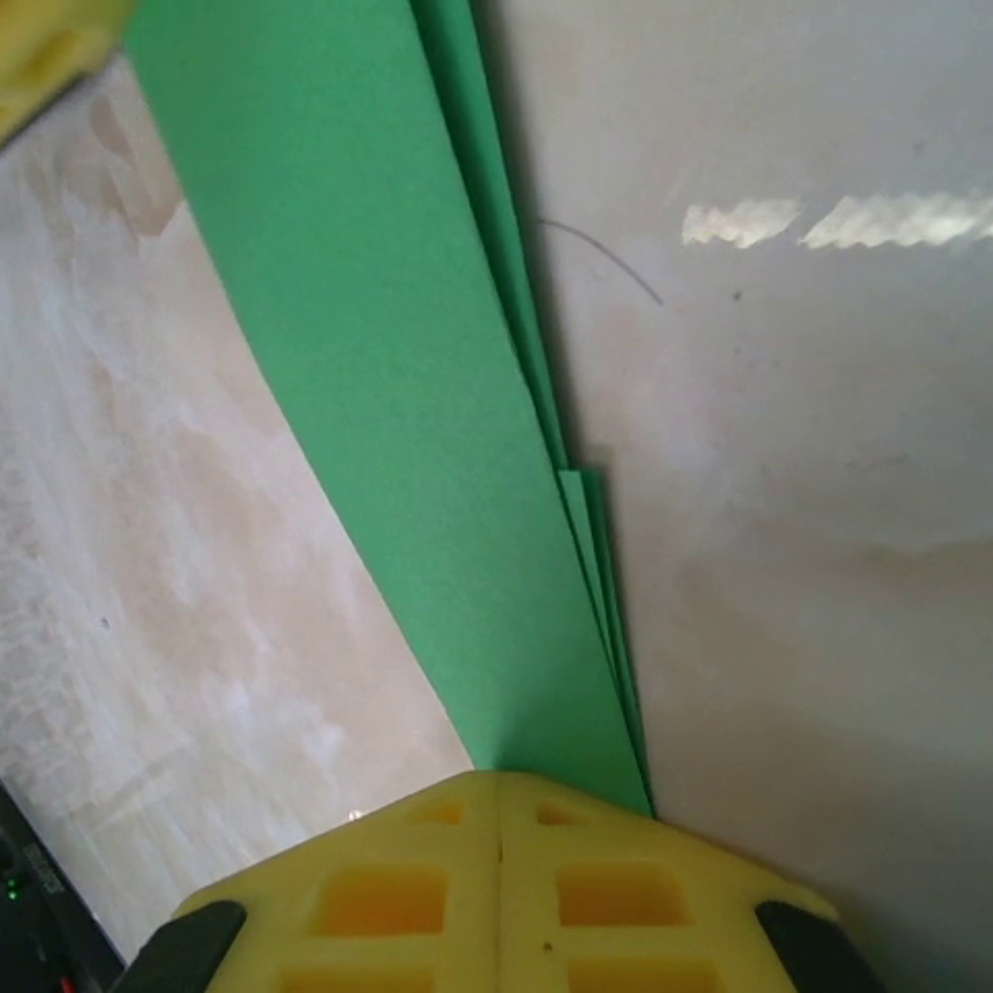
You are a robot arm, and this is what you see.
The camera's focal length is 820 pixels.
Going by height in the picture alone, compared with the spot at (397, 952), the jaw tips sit higher.
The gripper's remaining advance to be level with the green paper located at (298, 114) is 0.02 m.
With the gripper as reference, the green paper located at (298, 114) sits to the left.
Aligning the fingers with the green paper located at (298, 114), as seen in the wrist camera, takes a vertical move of 0.07 m up.
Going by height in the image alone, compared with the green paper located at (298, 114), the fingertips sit lower.
